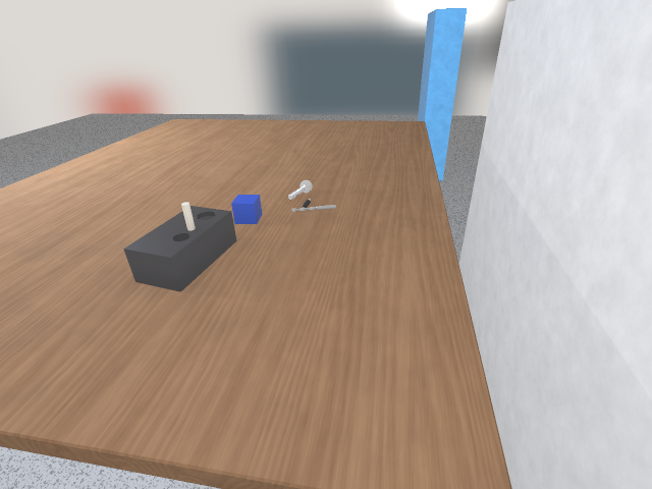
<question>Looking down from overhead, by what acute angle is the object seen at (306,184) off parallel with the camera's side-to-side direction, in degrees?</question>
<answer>63</answer>
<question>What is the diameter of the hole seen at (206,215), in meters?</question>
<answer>0.033</answer>
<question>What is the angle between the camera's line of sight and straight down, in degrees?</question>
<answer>60</answer>
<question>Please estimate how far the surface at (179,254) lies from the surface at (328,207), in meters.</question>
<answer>0.343</answer>
